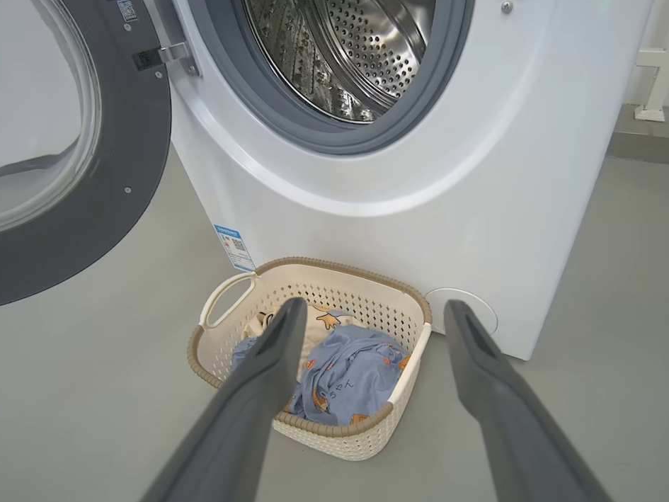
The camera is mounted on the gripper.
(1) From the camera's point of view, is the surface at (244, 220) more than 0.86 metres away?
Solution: No
